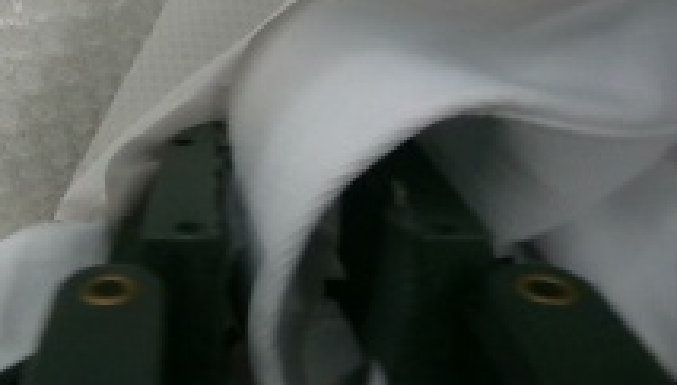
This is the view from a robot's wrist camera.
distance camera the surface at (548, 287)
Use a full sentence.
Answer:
The distance from the camera to the surface at (548, 287) is 0.073 metres.
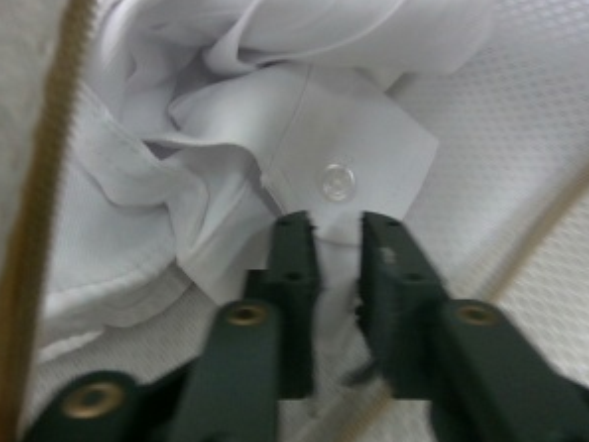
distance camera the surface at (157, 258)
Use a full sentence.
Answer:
The distance from the camera to the surface at (157, 258) is 0.132 metres.
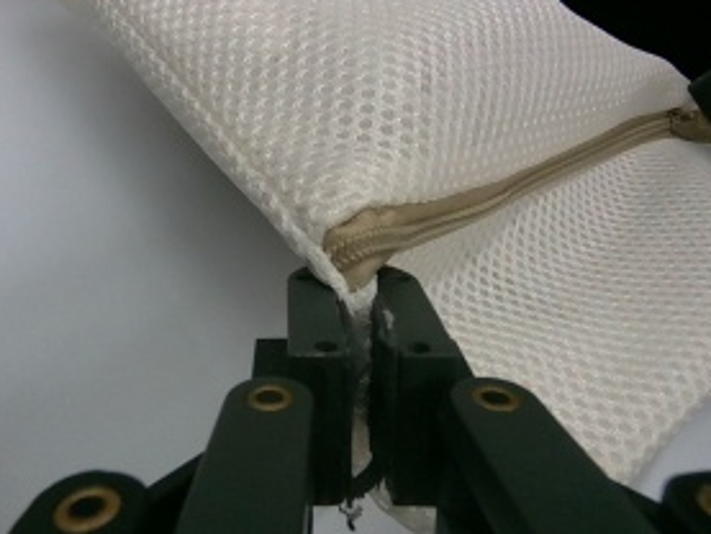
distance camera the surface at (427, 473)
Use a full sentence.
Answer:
The distance from the camera to the surface at (427, 473) is 0.081 metres.
